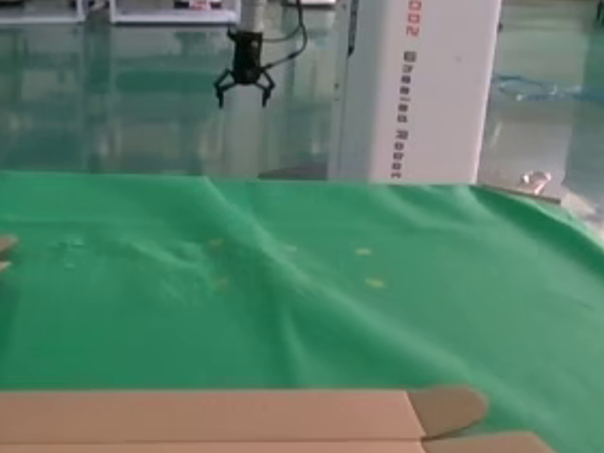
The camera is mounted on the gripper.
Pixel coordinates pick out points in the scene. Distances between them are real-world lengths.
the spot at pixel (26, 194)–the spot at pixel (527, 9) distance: 521cm
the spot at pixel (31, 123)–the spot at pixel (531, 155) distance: 183cm
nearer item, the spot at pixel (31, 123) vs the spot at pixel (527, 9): the spot at pixel (31, 123)
